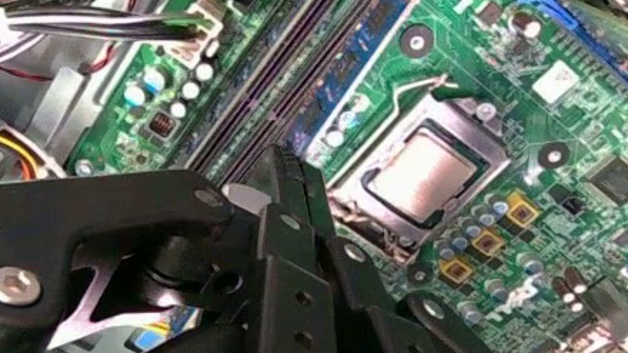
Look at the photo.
### Planning a pinch grasp: is the square silver processor at (411, 173) narrower than the 4.6 centimetres finger gap? Write 1 for yes and 0 for no.
0

